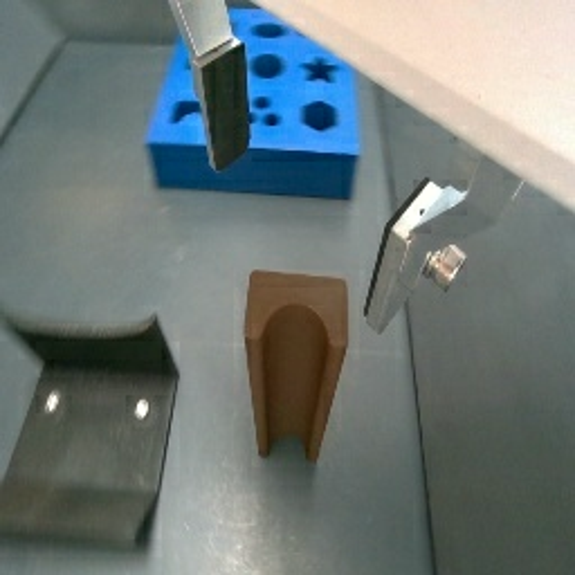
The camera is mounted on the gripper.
What distance is the spot at (315, 192) from the camera at in centimeters?
Answer:
The depth is 40.2 centimetres.
Which is farther out, the spot at (306, 371) or the spot at (55, 477)?
Answer:
The spot at (55, 477), it's more distant.
Give me the range from the camera to the spot at (502, 362). (Unit: centimeters)
Answer:
It's roughly 25.3 centimetres from the lens.
Please report the distance between the lens and the spot at (333, 205). (Unit: centimeters)
Answer:
40.3 centimetres or so.
What's the distance to the spot at (396, 432) from the camera position in centimeters?
Answer:
The depth is 29.1 centimetres.
What distance is the spot at (243, 281) from the camera at in centimeters?
Answer:
About 35.6 centimetres.
